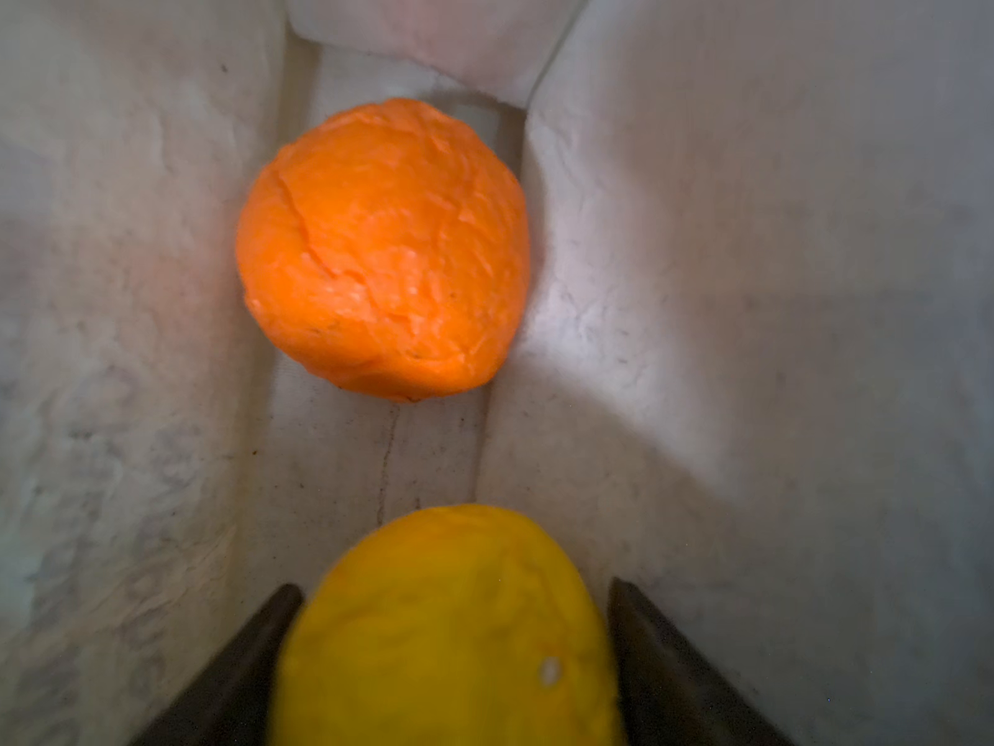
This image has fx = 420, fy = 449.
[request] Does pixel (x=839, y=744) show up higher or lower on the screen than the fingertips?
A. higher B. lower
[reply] B
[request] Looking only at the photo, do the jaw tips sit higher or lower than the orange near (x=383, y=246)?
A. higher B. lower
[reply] B
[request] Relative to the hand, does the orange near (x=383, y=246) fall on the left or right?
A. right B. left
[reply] B
